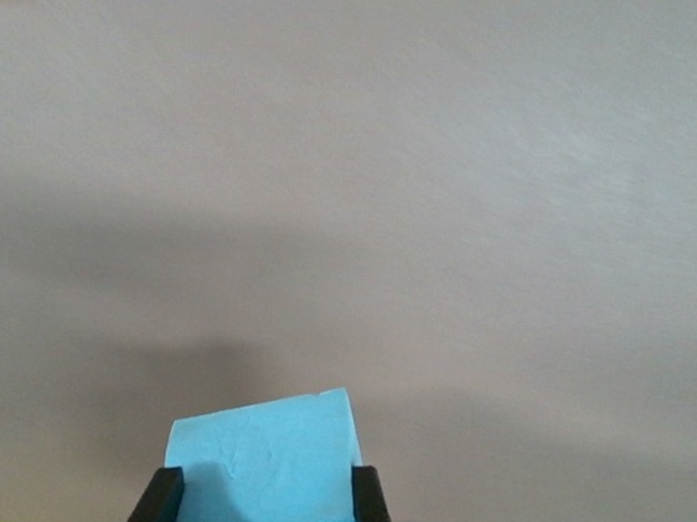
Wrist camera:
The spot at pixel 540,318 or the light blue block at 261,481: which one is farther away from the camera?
The spot at pixel 540,318.
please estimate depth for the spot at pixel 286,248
26.8 centimeters.
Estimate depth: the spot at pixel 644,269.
26.7 centimeters.
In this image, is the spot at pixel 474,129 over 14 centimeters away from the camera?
Yes.
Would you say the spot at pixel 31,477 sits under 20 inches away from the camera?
Yes.
